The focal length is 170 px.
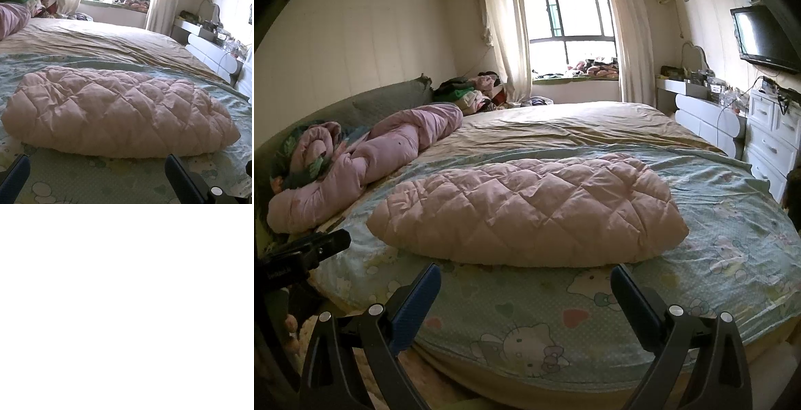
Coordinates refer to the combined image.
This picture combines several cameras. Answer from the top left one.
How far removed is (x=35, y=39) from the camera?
0.896 meters

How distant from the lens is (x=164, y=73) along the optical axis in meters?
0.793

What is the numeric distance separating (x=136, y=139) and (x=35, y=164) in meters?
0.194

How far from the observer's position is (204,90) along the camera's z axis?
52.8cm

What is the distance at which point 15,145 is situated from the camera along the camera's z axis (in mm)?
274

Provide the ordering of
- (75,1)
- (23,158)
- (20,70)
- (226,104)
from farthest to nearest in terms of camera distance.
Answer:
(75,1), (226,104), (20,70), (23,158)

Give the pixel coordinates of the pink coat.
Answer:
(118,114)

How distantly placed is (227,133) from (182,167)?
14.65 inches

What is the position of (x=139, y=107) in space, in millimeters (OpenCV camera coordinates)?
(27, 10, 316)

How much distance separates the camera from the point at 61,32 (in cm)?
109.7

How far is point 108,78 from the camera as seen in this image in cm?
36.3

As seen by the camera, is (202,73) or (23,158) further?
(202,73)

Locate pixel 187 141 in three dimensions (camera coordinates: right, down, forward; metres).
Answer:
(0.135, 0.080, 0.332)

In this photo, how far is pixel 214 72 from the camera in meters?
1.080

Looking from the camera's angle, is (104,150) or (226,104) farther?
(226,104)

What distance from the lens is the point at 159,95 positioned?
38.1 cm

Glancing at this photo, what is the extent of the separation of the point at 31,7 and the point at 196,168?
220.3 centimetres

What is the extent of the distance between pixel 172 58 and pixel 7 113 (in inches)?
40.06
